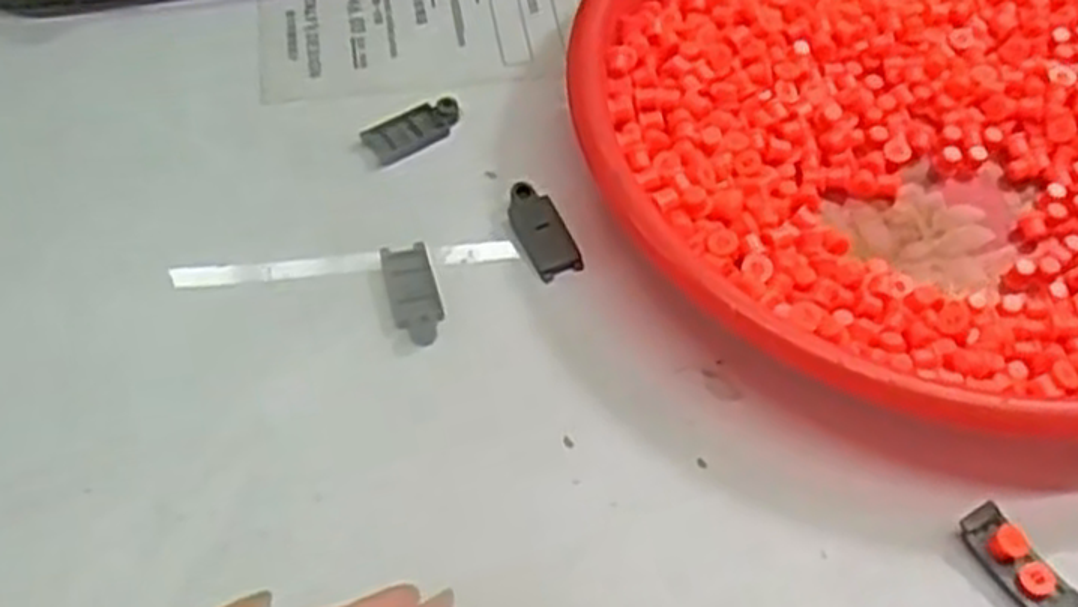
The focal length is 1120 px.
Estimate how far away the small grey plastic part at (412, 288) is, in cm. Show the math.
Opposite edges: (402, 249), (426, 345)
Actual size ≈ 3.1 cm
Apparent size = sqrt((426 - 402)^2 + (345 - 249)^2) = 99 px
Distance from the camera = focal length * actual size / apparent size = 1120 * 3.1 / 99 = 35.1 cm
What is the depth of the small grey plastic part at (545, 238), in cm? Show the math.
Opposite edges: (515, 182), (566, 271)
Actual size ≈ 3.3 cm
Apparent size = sqrt((566 - 515)^2 + (271 - 182)^2) = 103 px
Distance from the camera = focal length * actual size / apparent size = 1120 * 3.3 / 103 = 35.9 cm
